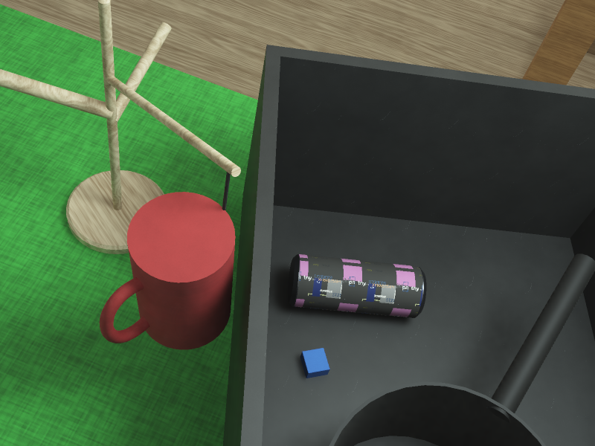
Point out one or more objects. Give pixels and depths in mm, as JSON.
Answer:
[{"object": "can", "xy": [356, 286], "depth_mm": 726}, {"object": "block", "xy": [314, 363], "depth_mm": 711}]

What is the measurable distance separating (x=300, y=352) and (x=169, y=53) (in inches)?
56.69

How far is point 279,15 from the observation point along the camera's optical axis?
2.163 m

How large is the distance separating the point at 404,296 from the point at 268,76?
0.257 m

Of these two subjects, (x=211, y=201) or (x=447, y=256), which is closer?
(x=211, y=201)

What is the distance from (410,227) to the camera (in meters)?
0.842

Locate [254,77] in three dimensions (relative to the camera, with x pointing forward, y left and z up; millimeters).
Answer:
(1996, 115, 393)

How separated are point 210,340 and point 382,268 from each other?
0.213 m

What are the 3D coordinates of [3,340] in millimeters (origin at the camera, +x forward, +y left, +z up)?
(692, 275, -110)

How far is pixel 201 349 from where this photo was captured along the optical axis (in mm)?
718

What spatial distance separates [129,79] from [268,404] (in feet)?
1.074

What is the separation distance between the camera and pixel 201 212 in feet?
1.766

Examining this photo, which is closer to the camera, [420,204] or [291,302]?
[291,302]

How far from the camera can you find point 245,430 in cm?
45.2

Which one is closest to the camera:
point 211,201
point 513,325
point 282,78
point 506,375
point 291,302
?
point 211,201

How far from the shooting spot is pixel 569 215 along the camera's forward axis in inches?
32.88

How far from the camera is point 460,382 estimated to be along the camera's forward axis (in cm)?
73.8

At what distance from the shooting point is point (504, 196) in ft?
2.654
